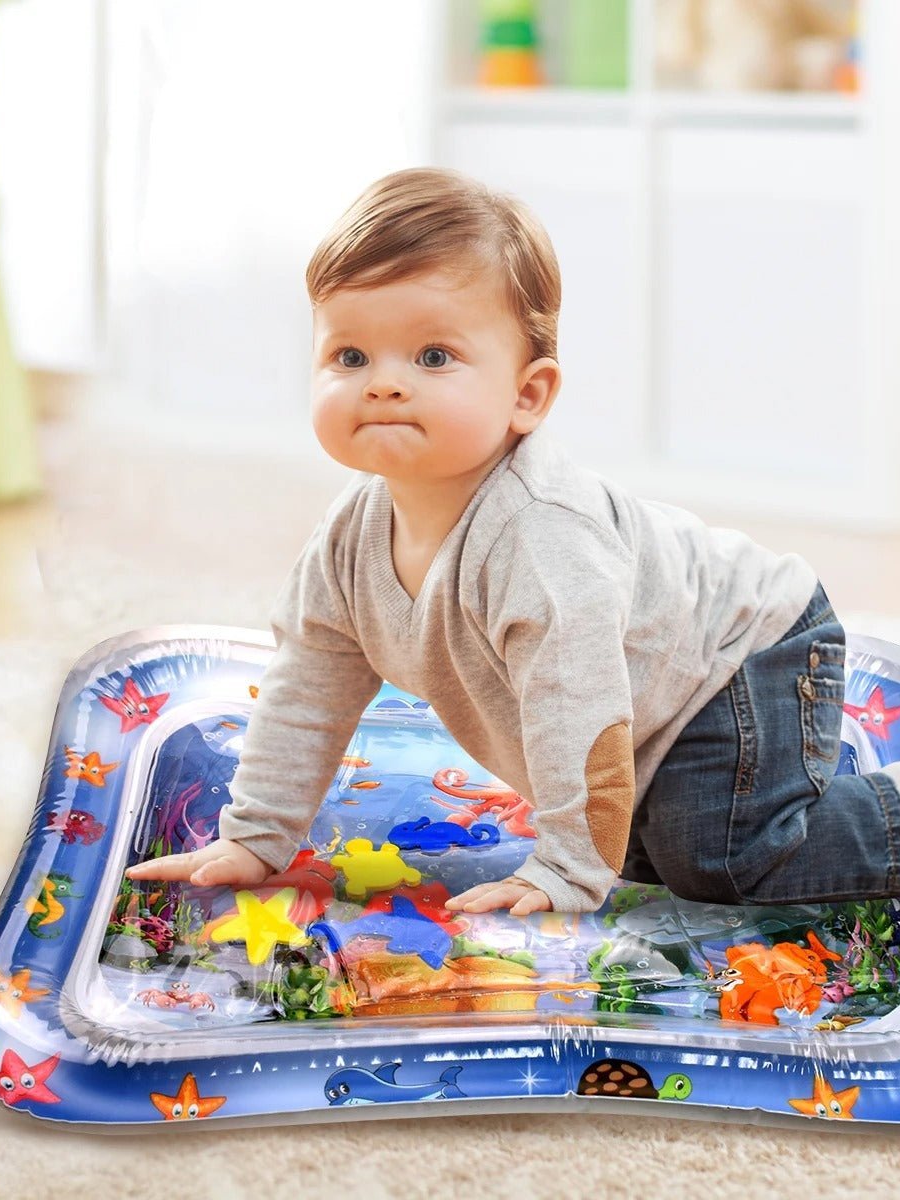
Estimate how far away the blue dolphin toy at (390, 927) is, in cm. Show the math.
Endpoints: (312, 924), (451, 947)
Physical size ≈ 7.6 cm
Size in the image = sqrt((451 - 312)^2 + (947 - 924)^2) = 141 px
Focal length ≈ 3750 px
Depth = focal length * physical size / size in the image = 3750 * 7.6 / 141 = 202.1 cm
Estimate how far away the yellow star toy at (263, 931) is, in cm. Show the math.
Endpoints: (205, 933), (306, 933)
Physical size ≈ 5.4 cm
Size in the image = 306 - 205 = 101 px
Depth = focal length * physical size / size in the image = 3750 * 5.4 / 101 = 200.5 cm
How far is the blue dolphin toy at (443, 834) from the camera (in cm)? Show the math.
Endpoints: (389, 832), (499, 838)
Physical size ≈ 6.3 cm
Size in the image = sqrt((499 - 389)^2 + (838 - 832)^2) = 110 px
Depth = focal length * physical size / size in the image = 3750 * 6.3 / 110 = 214.8 cm
